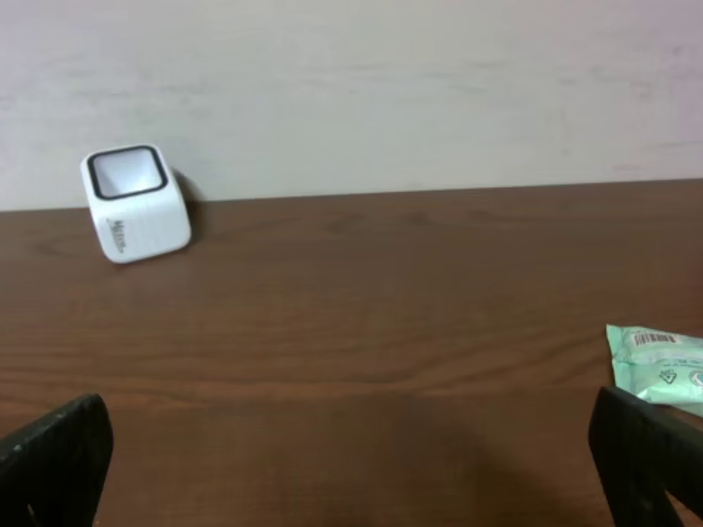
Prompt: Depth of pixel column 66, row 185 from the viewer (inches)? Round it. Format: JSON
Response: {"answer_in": 24}

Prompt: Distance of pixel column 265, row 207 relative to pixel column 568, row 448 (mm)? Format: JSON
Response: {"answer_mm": 427}

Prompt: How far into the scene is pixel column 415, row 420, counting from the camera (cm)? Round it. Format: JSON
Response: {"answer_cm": 30}

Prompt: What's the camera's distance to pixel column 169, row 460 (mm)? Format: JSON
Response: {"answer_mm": 284}

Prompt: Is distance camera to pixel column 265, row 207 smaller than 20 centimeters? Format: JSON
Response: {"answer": false}

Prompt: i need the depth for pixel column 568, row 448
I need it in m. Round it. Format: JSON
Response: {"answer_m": 0.28}

